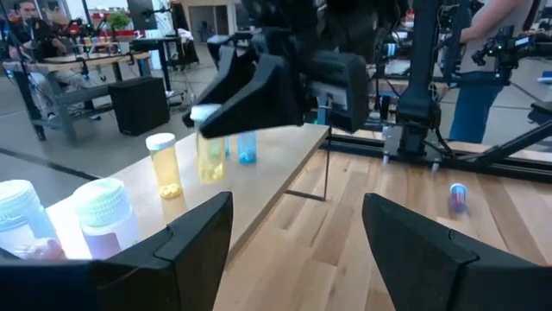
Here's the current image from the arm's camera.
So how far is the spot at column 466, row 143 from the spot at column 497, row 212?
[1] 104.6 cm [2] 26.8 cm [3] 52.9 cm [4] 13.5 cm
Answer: [2] 26.8 cm
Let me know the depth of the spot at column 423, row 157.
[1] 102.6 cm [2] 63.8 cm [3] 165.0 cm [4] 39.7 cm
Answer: [2] 63.8 cm
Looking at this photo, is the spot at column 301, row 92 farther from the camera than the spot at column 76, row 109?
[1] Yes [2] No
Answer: [2] No
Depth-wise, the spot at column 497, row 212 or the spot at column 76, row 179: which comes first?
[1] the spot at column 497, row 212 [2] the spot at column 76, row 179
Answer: [1] the spot at column 497, row 212
